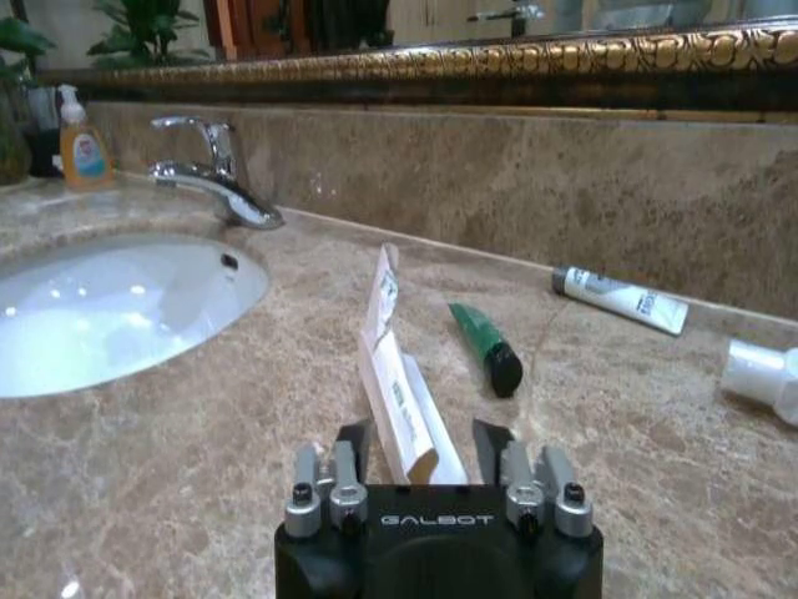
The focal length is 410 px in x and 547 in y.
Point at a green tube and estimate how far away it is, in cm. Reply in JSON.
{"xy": [480, 343], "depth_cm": 30.3}
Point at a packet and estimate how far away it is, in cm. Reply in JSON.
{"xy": [395, 386], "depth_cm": 22.7}
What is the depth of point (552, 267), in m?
0.446
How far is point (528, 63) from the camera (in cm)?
40.6
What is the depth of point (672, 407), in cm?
27.1
